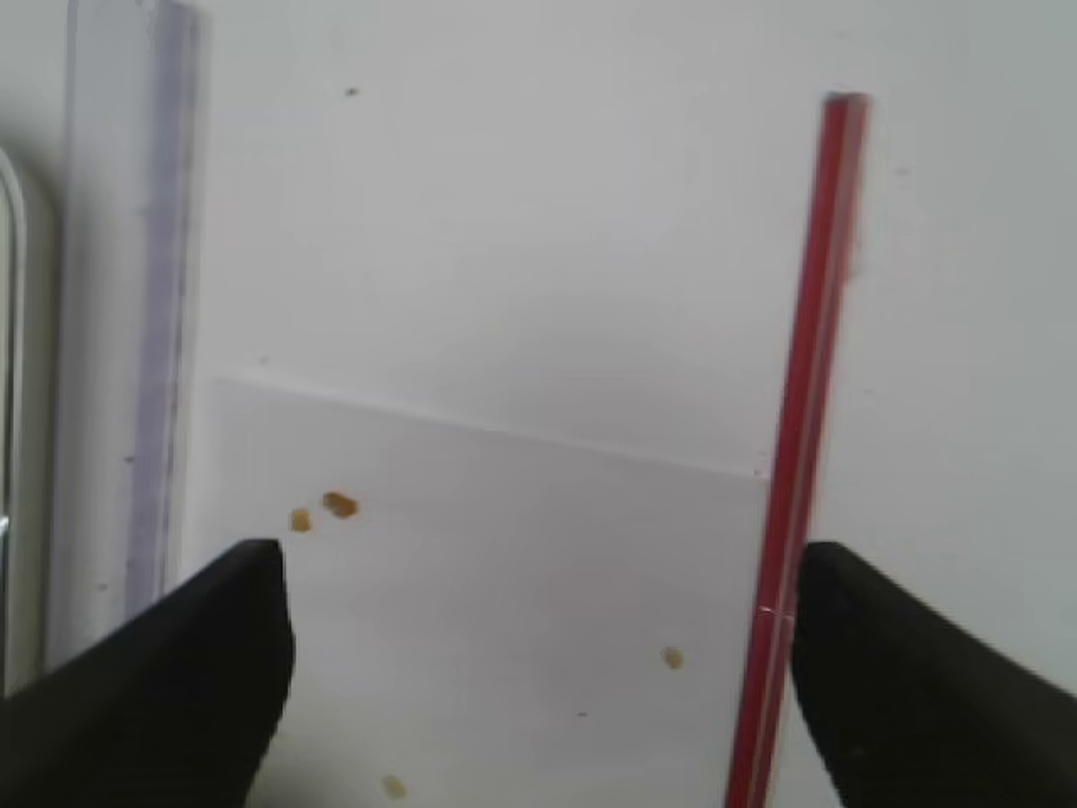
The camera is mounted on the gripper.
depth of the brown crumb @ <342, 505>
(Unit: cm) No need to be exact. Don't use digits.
Twenty-two centimetres.
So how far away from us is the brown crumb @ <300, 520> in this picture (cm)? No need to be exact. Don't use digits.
Twenty-two centimetres.
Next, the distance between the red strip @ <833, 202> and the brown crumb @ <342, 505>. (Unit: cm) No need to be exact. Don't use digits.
Fifteen centimetres.
